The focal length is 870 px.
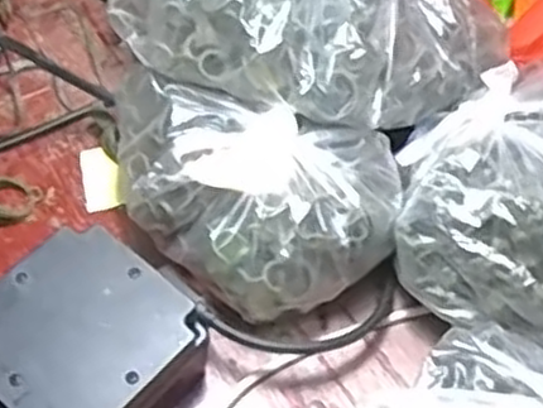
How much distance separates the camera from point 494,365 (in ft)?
1.14

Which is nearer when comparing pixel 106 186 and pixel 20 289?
pixel 20 289

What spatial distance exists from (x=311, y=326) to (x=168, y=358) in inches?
3.59

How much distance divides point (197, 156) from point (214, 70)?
38 mm

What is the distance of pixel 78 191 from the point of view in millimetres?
427

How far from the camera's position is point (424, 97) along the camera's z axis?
405 millimetres

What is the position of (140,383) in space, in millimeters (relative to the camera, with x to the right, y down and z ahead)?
(-49, 67, 321)

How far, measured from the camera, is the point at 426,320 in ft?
1.31

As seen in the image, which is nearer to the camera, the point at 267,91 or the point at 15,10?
the point at 267,91

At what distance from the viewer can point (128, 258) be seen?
1.139ft

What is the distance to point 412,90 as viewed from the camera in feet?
1.30

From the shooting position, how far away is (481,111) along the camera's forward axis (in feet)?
1.26

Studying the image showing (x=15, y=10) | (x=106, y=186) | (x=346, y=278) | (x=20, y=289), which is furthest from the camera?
(x=15, y=10)

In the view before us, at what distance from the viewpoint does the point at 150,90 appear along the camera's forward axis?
38.4 cm

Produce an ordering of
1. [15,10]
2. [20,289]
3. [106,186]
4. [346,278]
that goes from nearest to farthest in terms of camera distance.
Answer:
[20,289] → [346,278] → [106,186] → [15,10]

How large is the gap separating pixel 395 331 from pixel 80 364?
14.7cm

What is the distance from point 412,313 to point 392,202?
0.06 m

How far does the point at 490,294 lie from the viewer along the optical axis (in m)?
0.35

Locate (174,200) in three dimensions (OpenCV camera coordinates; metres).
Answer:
(-0.041, -0.002, 0.367)

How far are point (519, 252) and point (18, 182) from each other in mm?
235

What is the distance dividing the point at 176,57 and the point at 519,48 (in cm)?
16.9

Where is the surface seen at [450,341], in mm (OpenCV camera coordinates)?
(72, 56, 355)

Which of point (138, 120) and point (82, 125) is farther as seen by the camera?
point (82, 125)
